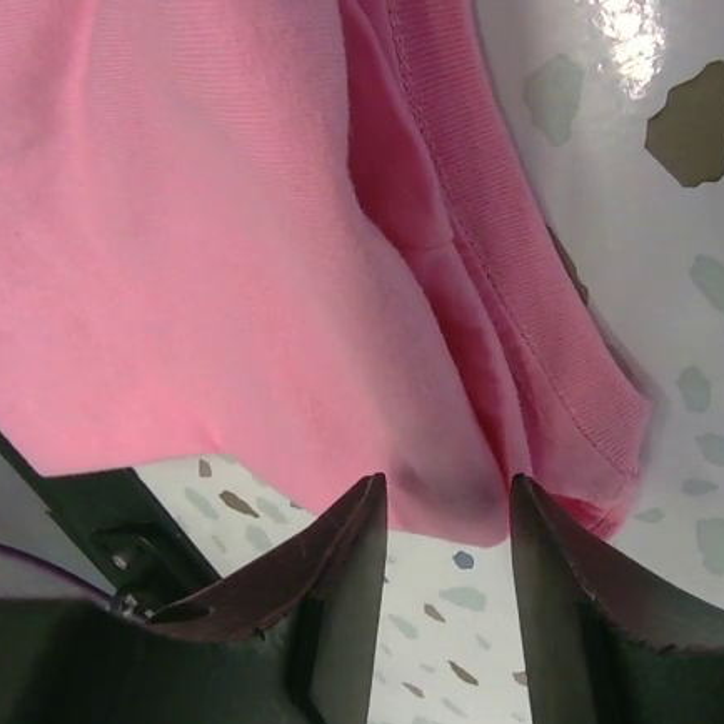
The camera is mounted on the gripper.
The pink t-shirt at (155,217) lies roughly 0.088 metres from the fingertips.
